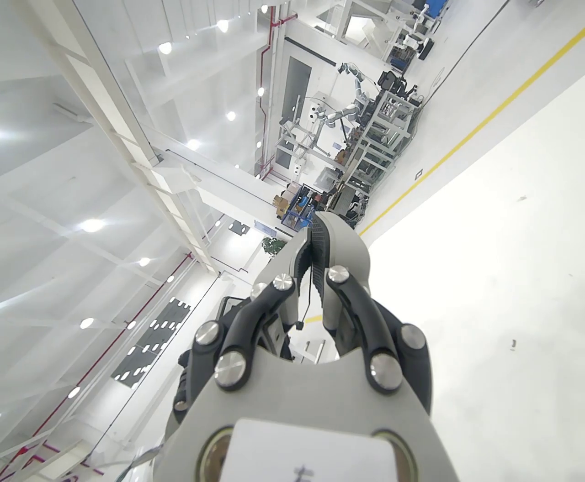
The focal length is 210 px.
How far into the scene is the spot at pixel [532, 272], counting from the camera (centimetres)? I'd estimate 23.9cm.
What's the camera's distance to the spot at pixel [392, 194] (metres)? About 3.118m.
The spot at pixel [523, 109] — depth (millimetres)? It's roughly 1442mm from the lens.
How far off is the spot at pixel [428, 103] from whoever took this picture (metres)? Around 3.661m.
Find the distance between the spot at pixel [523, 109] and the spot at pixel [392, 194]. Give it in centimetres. Best guess: 172.8cm.
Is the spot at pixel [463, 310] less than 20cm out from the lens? nope
